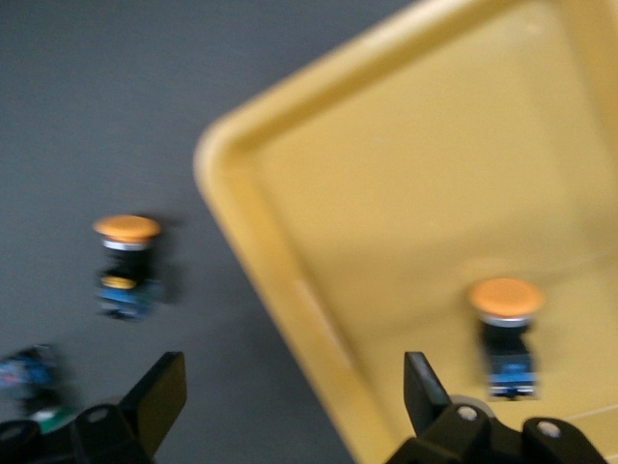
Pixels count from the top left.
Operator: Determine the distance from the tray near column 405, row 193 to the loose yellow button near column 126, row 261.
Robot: About 8.4 inches apart.
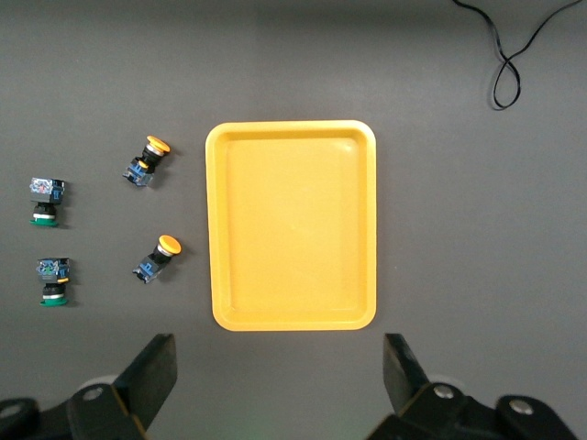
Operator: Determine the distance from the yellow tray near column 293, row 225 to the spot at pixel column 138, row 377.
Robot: About 18.8 inches apart.
